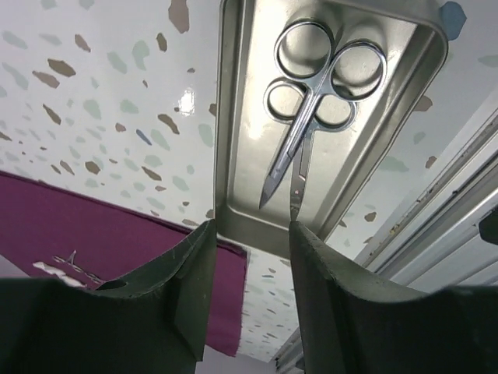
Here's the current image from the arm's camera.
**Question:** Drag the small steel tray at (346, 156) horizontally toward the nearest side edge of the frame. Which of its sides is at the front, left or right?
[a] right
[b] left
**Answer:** [a]

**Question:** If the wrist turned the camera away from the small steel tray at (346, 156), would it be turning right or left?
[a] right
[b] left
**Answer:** [b]

